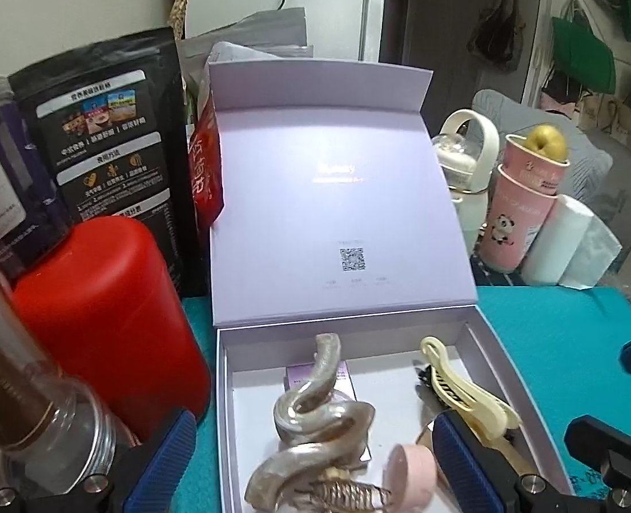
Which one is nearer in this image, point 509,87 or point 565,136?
point 565,136

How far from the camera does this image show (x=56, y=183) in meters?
0.19

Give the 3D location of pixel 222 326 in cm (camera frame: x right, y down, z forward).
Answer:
(-6.8, 5.0, 24.6)

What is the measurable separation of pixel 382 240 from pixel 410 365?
11.3cm

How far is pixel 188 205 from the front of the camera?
0.29 meters

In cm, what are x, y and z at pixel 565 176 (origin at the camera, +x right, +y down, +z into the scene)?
(45.9, -17.1, 52.1)

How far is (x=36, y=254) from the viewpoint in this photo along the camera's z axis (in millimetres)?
155

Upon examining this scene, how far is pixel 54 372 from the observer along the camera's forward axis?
0.406ft

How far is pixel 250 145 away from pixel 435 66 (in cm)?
302.5

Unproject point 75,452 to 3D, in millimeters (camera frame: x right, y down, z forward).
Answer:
(-112, 84, 113)

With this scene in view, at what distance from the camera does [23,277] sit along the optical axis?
5.89 inches

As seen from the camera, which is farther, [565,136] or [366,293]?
[565,136]

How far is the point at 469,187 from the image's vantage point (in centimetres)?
33.4

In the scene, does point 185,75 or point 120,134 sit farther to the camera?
point 185,75

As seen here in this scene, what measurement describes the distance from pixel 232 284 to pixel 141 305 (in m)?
0.09

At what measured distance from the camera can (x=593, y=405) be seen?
255mm

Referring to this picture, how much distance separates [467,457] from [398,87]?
1.150 ft

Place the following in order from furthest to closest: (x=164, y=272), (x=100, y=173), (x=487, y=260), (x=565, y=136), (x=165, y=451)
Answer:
(x=565, y=136) > (x=487, y=260) > (x=100, y=173) > (x=164, y=272) > (x=165, y=451)

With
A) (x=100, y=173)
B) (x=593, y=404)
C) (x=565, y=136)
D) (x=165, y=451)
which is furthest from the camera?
(x=565, y=136)

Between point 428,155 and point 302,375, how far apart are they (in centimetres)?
24.5

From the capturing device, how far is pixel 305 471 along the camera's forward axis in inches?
6.69

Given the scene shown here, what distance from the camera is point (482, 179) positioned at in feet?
1.07

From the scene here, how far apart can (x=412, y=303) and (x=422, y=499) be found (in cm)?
15.1
